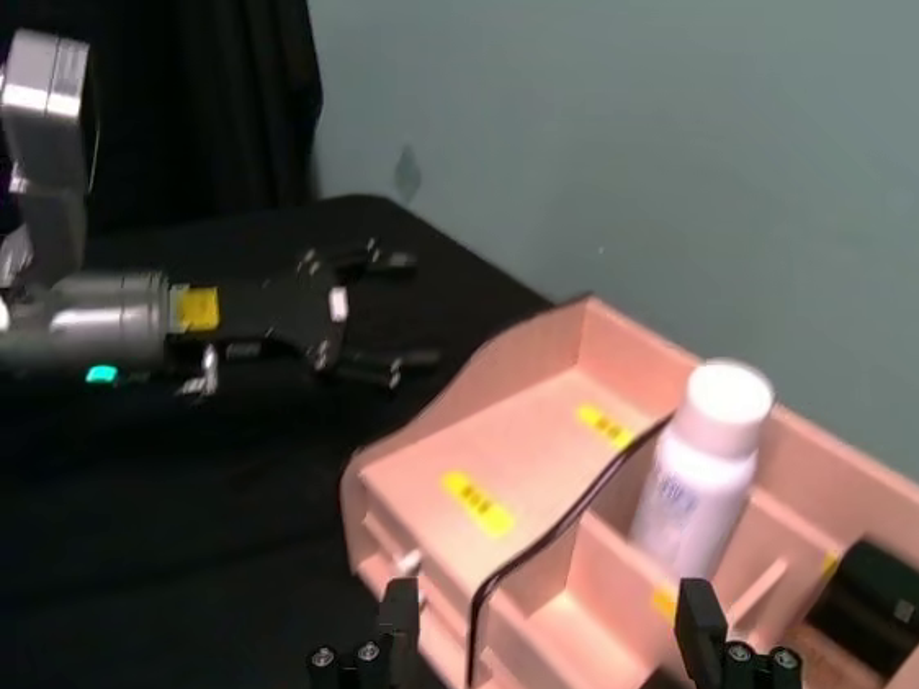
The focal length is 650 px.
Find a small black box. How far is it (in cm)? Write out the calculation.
Pixel: (874, 603)
Endpoints: (844, 650), (909, 564)
Size in the image = sqrt((909 - 844)**2 + (650 - 564)**2) = 108 px
Actual size ~ 4.4 cm
Depth = focal length * actual size / size in the image = 650 * 4.4 / 108 = 26.5 cm
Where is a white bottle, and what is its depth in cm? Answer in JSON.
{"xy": [699, 468], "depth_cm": 26.5}
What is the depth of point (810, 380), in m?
0.50
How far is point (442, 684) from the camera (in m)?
0.34
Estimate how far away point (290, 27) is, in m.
0.87
